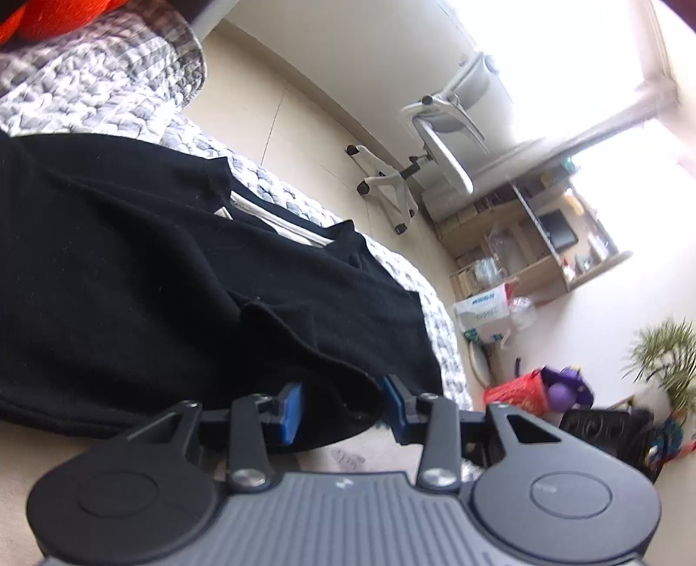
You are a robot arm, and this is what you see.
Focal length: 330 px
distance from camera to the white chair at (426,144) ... 138cm
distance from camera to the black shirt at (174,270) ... 15cm
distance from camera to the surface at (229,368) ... 15cm
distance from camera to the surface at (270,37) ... 133cm
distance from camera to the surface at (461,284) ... 202cm
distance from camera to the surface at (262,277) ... 21cm
